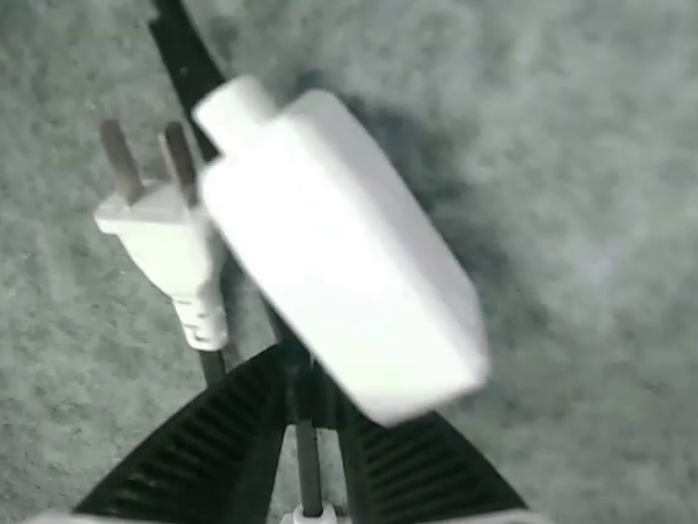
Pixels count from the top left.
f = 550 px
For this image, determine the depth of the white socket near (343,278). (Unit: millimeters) Its depth is about 87 millimeters.
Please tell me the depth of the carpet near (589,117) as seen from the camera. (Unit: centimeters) The camera is 8.7 centimeters from the carpet near (589,117).
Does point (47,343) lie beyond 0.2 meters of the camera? No.
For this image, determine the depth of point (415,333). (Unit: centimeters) 8.8 centimeters or so.
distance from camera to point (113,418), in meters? That's 0.165 meters.
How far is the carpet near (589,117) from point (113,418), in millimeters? Straight line: 149 millimeters.
